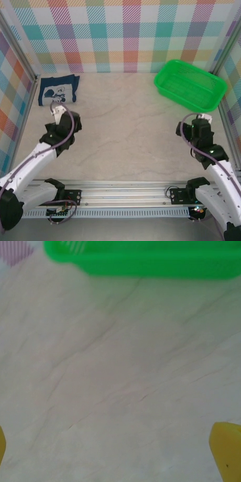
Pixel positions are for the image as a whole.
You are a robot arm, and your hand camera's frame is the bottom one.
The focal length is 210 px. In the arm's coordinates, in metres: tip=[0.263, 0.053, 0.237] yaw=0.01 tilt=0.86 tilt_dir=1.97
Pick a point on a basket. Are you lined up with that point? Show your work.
Basket: pixel (157, 254)
Spot straight below the gripper: (170, 427)
Error right in the picture ≈ 0.018 m, ignoring height (the point only appears left of the landing spot because of the viewpoint)
Error up in the picture ≈ 0.227 m
Picture right, in the arm's axes = (cos(yaw), sin(yaw)) = (cos(0.01), sin(0.01)) = (1.000, 0.010)
Picture up, in the arm's axes = (-sin(yaw), cos(yaw)) = (-0.010, 1.000)
Move = error right × picture right + error up × picture up = 0.018 × (1.000, 0.010) + 0.227 × (-0.010, 1.000) = (0.016, 0.227) m
Goal = tip + move = (0.263, 0.053) + (0.016, 0.227) = (0.279, 0.280) m
Distance to move = √(0.016² + 0.227²) = 0.228 m
Lined up (within 0.02 m)? 0.228 ≥ 0.02, so no
